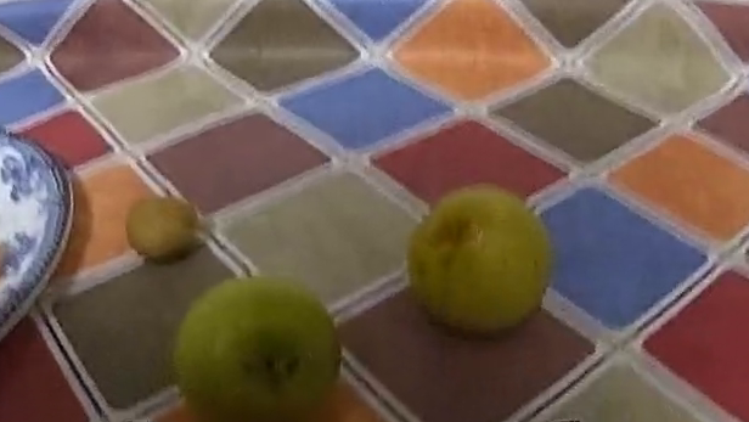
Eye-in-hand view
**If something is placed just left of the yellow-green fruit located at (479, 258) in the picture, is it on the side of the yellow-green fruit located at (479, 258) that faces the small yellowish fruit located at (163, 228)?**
Yes

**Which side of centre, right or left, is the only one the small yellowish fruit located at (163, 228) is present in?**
Left

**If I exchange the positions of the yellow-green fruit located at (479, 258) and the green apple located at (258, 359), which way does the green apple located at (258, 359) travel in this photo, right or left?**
Right

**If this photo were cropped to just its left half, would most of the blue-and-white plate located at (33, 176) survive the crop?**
Yes

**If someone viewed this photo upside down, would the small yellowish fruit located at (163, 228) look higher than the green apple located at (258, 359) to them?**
No

